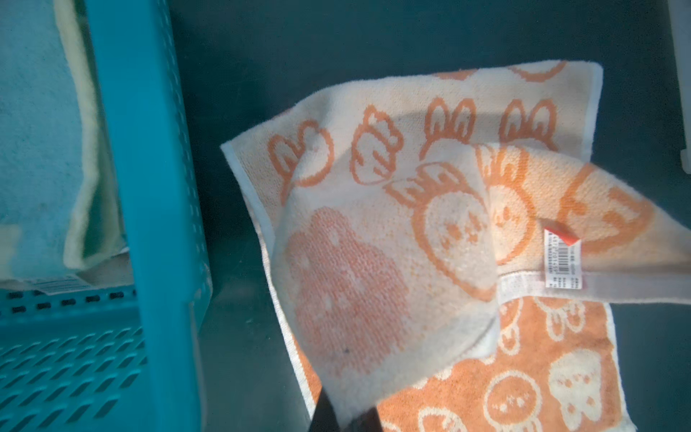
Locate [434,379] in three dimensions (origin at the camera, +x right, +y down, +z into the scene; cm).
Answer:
(6.8, 10.2, 17.7)

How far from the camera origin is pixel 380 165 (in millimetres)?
151

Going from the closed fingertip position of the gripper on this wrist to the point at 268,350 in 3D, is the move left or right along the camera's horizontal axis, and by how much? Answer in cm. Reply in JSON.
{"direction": "left", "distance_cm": 5.2}

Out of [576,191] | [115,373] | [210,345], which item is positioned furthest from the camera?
[210,345]

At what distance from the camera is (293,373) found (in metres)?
0.179

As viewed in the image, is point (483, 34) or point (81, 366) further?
point (483, 34)

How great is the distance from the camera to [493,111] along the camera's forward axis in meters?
0.168

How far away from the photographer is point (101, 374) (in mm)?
120

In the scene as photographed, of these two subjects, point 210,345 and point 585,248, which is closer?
point 585,248

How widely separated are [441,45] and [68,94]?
0.215 metres

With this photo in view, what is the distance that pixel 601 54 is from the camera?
0.184 meters

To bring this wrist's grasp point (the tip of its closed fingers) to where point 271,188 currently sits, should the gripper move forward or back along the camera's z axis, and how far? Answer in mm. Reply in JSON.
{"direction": "forward", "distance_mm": 56}

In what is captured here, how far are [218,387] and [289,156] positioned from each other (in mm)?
161

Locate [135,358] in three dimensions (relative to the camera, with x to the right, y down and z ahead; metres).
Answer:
(-0.109, 0.063, 0.127)

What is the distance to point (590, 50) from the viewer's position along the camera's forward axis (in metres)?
0.183

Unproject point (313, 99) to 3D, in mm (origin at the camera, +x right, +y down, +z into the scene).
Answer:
(-18, -79, 156)

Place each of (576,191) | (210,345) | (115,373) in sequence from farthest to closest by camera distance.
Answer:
(210,345) > (576,191) > (115,373)

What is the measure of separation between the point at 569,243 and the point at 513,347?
0.081 meters

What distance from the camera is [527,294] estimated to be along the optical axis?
6.73 inches

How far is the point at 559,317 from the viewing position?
182mm

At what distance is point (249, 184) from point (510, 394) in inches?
9.34

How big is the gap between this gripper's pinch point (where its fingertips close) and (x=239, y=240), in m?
0.113

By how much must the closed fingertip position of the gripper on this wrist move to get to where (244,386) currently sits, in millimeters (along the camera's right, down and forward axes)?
(-70, 55, 82)

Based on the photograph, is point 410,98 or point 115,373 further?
point 410,98

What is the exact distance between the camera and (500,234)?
15.8 cm

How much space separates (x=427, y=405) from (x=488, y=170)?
162mm

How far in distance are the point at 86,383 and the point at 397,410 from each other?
18.4 cm
